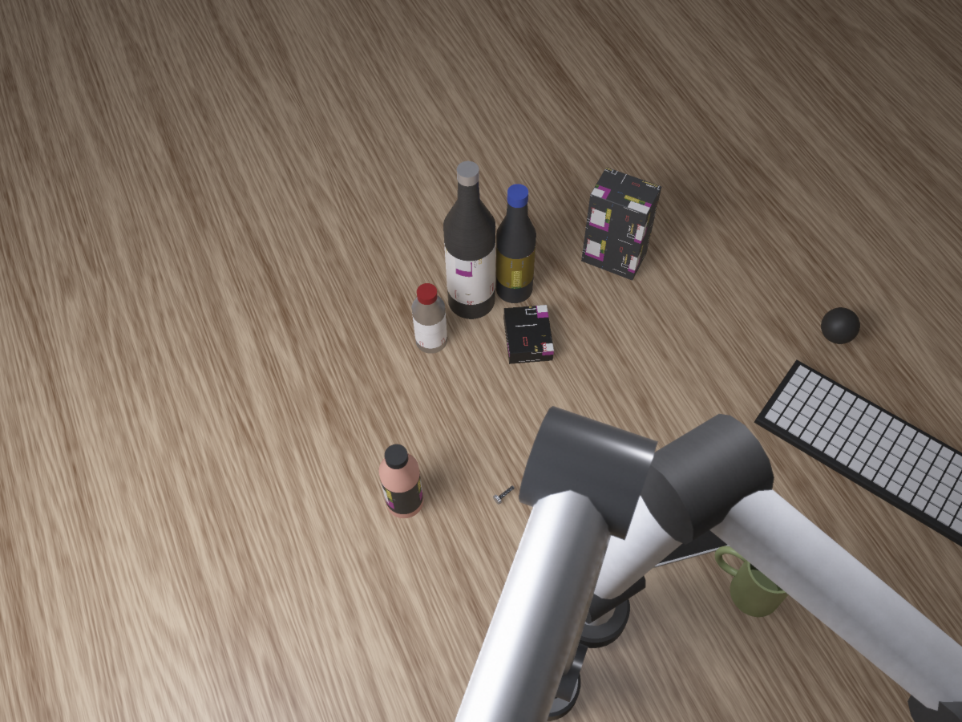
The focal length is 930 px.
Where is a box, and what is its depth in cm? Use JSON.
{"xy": [620, 222], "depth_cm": 142.6}
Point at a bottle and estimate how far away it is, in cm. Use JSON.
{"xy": [470, 249], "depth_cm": 133.6}
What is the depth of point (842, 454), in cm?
133.9
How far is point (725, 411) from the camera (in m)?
1.396
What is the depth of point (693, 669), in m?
1.199
